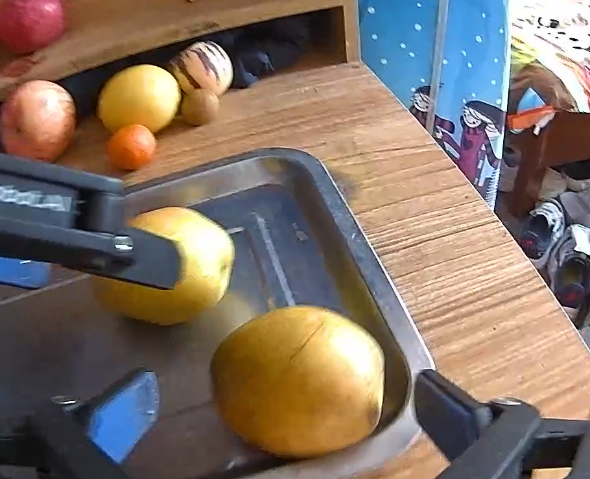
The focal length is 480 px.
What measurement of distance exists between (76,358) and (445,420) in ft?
0.628

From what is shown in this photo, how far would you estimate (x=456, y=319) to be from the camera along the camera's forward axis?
0.711 ft

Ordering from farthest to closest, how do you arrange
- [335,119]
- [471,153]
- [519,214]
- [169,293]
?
[519,214] → [471,153] → [335,119] → [169,293]

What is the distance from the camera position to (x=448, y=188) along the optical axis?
0.919 feet

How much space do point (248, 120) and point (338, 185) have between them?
0.348 ft

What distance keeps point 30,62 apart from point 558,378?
0.440 m

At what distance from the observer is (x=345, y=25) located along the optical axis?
0.383 meters

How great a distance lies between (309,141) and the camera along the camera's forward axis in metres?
0.329

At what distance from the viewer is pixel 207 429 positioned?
0.195 meters

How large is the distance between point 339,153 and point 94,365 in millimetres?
199

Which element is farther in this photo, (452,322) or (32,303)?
(32,303)

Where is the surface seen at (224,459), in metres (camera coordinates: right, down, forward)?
(-0.029, 0.091, 0.184)

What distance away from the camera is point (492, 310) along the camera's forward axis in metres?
0.218

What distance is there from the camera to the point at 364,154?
0.312m

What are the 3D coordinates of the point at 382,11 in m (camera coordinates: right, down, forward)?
(0.094, -0.246, 0.476)

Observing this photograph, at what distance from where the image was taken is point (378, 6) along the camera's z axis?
1.544ft

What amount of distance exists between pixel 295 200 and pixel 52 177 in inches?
7.82

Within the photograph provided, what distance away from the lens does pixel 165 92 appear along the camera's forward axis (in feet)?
1.102

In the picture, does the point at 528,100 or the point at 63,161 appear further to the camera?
the point at 528,100

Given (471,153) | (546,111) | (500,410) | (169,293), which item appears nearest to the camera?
(500,410)

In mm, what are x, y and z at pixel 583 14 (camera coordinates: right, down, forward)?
(971, -768, 1296)

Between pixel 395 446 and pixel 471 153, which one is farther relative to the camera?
pixel 471 153

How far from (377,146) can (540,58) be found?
3.126ft
